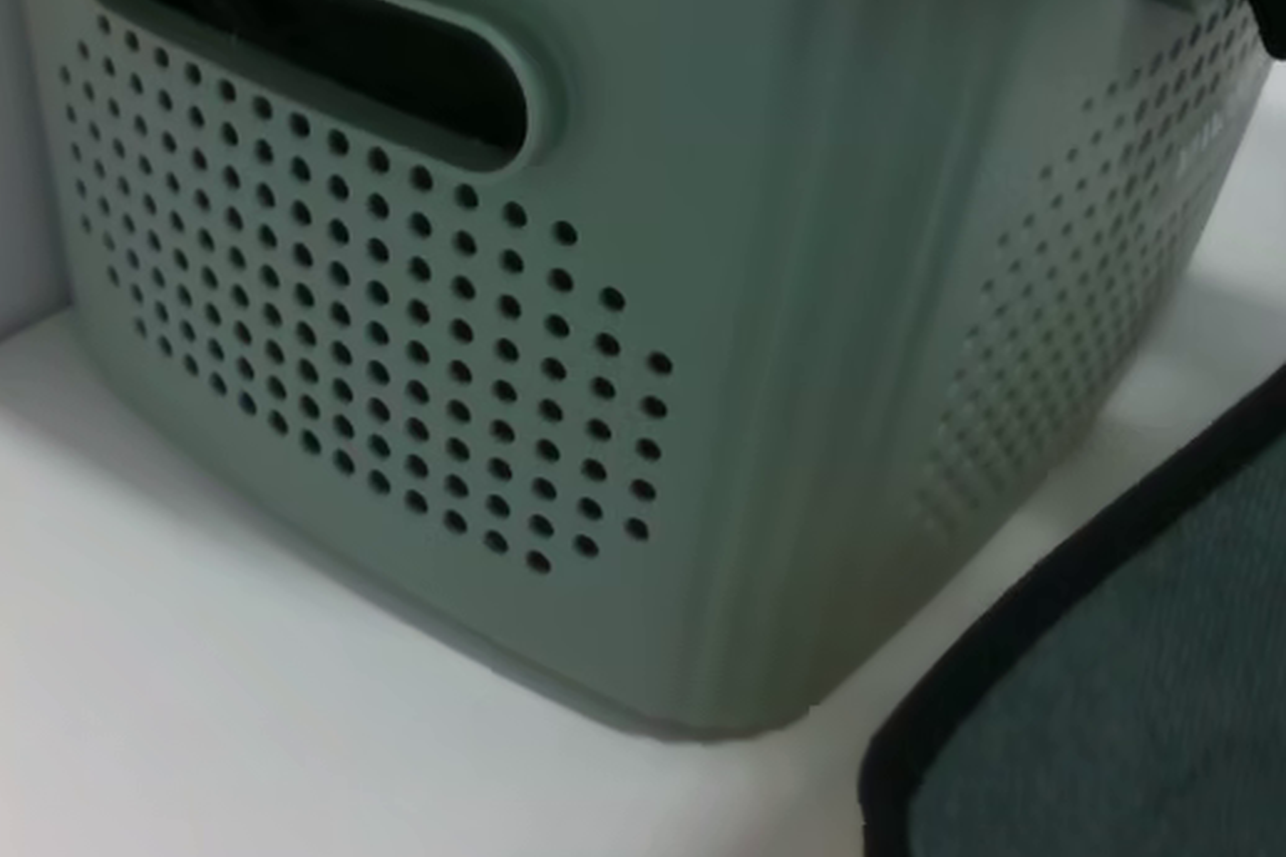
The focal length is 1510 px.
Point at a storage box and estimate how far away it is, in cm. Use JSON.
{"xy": [691, 294], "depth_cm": 26.3}
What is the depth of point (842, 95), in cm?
23.2
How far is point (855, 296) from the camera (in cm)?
25.9
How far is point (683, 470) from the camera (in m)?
0.287
